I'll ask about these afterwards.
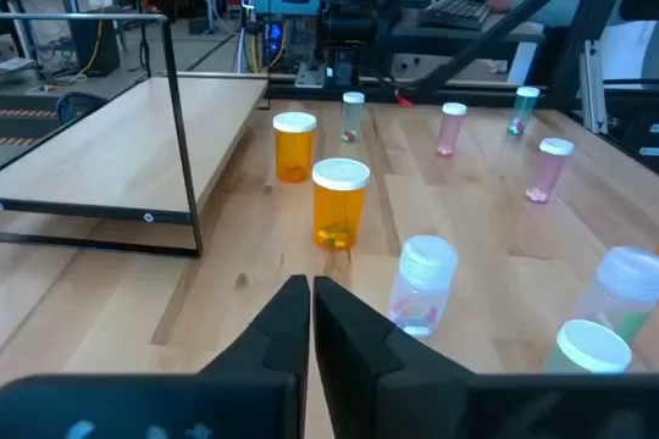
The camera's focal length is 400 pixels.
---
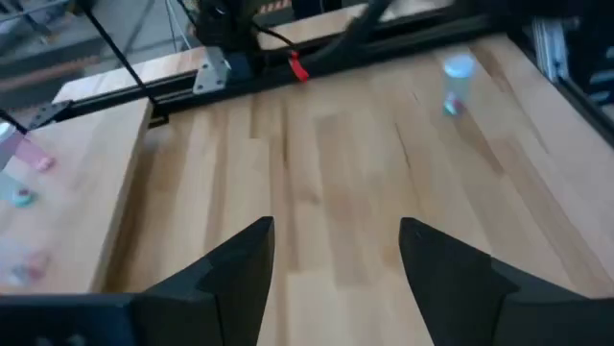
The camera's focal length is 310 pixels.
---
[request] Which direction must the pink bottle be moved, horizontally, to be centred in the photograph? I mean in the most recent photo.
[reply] right
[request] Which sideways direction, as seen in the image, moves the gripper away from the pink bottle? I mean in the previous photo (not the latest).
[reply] left
